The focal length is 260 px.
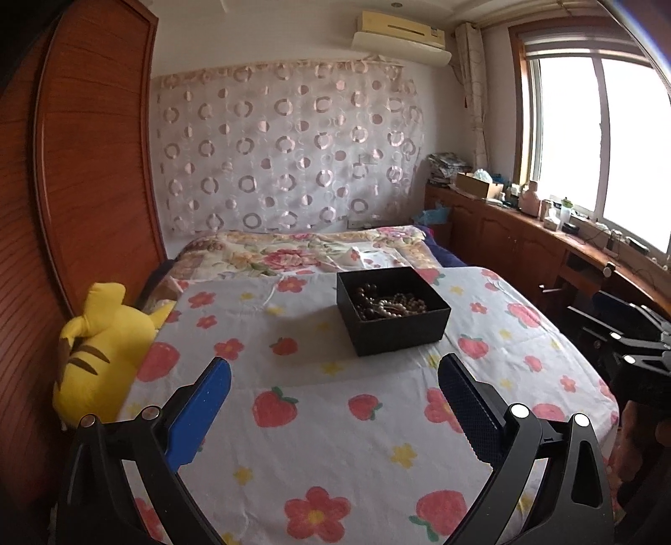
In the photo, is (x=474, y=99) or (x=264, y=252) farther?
(x=474, y=99)

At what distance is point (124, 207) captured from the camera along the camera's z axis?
29.92 inches

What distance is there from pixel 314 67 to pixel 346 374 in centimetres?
219.9

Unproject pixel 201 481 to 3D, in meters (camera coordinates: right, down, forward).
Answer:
(-0.122, 0.180, 0.160)

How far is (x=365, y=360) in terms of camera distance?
312 mm

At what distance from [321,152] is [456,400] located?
6.956 ft

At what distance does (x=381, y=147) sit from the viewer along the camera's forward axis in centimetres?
192.5

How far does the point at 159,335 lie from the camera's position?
1.085 ft

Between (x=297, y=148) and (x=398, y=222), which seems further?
(x=398, y=222)

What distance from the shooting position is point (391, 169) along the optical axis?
79.23 inches

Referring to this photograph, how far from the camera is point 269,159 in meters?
1.831

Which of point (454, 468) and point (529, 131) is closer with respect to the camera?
point (454, 468)

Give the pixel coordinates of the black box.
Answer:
(392, 316)

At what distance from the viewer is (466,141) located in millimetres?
1873

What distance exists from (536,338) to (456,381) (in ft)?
1.225

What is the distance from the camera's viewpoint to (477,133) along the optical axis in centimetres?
165.0

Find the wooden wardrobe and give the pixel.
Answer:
[75,188]

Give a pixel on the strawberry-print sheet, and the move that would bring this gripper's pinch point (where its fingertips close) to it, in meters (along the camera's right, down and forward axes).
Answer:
(318,402), offset (-0.017, 0.091, 0.125)

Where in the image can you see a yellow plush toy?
[98, 352]

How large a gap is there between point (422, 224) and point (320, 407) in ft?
6.111

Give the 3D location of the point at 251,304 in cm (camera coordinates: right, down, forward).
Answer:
(-13.8, 3.3, 41.3)
